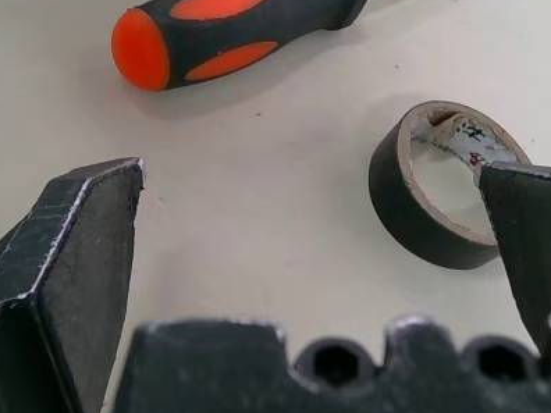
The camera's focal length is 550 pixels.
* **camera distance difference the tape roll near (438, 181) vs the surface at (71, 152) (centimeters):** 3.9
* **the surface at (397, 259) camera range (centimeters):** 15.5
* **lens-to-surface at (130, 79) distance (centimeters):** 14.5
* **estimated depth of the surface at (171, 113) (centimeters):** 15.1
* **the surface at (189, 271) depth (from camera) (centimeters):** 13.1
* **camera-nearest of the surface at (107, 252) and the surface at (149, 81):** surface at (107, 252)
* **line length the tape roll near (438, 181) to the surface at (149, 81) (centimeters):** 9.3
